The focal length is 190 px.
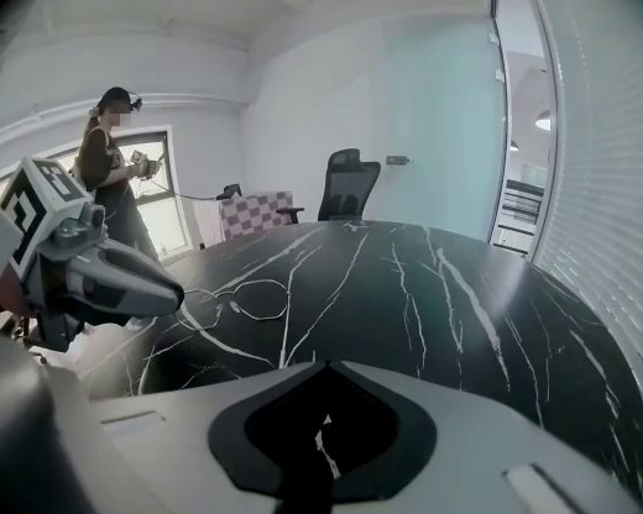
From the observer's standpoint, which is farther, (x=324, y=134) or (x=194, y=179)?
(x=194, y=179)

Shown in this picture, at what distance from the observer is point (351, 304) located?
21.0 centimetres

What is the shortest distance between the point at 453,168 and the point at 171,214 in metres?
3.484

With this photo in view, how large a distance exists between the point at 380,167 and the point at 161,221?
9.799 feet

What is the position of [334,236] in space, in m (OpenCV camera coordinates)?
(0.032, -0.051, 0.460)

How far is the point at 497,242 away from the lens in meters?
1.366

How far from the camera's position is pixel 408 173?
1.406 metres

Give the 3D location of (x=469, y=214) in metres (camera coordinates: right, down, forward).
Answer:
(1.161, -0.359, 1.227)

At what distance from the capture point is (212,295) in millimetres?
244

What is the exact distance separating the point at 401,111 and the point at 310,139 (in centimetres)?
96.8

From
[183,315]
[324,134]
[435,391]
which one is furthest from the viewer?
[324,134]

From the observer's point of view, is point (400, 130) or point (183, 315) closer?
point (183, 315)

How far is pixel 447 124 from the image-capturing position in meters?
1.095

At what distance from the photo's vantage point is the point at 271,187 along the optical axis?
2475 mm

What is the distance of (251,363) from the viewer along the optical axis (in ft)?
0.466

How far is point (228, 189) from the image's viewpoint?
4.504ft

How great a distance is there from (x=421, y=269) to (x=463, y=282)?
6.8 centimetres

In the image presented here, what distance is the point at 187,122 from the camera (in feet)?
6.611

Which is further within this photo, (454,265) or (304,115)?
(304,115)

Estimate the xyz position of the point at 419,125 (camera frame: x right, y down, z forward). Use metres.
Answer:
(0.758, -1.060, 1.216)

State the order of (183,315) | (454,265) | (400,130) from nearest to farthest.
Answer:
(183,315), (454,265), (400,130)

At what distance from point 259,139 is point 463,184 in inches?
97.80

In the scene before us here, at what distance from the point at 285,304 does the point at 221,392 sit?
0.157m
